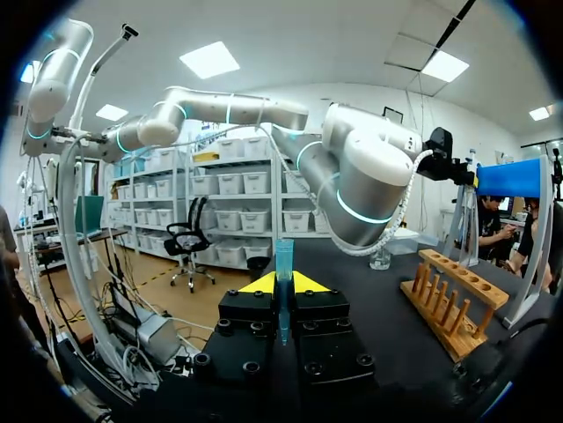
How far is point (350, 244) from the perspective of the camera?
0.291 meters

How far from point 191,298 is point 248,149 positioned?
5.601 feet

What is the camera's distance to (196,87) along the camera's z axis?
2.236 m

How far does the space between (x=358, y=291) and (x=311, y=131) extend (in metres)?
1.902

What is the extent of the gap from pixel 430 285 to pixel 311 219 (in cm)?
174.7

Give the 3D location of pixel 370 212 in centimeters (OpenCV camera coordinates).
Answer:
(12.2, 1.0, 24.4)

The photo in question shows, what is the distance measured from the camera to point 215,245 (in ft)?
7.052

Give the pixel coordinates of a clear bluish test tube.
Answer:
(284, 256)

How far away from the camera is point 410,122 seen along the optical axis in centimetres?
211.2

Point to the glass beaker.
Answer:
(380, 258)

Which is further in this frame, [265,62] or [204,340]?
[265,62]

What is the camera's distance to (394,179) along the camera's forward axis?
206 mm

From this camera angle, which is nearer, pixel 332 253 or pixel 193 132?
pixel 332 253

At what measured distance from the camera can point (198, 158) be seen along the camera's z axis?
2177mm

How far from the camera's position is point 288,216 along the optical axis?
1948mm

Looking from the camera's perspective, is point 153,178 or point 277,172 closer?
point 277,172

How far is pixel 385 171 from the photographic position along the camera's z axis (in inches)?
8.10

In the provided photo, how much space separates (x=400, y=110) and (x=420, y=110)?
15.74 inches

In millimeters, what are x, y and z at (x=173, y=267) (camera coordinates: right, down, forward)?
(-1538, 851, 2136)
